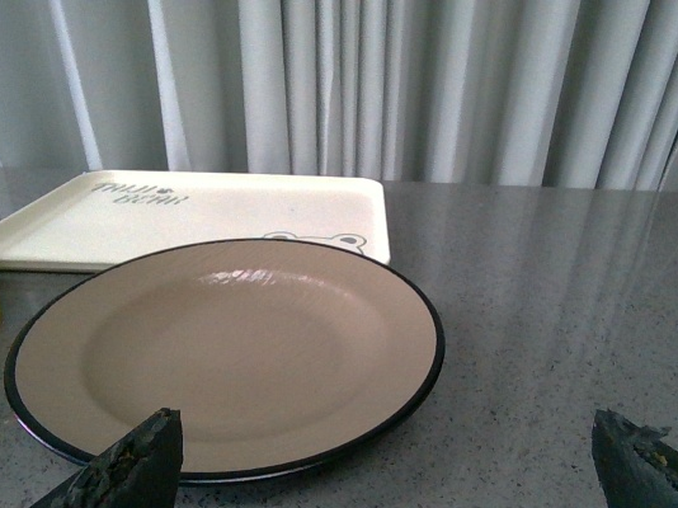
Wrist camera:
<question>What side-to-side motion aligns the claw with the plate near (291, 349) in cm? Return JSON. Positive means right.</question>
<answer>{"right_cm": -4}</answer>
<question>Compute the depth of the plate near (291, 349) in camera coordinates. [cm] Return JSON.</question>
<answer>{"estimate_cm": 30}</answer>
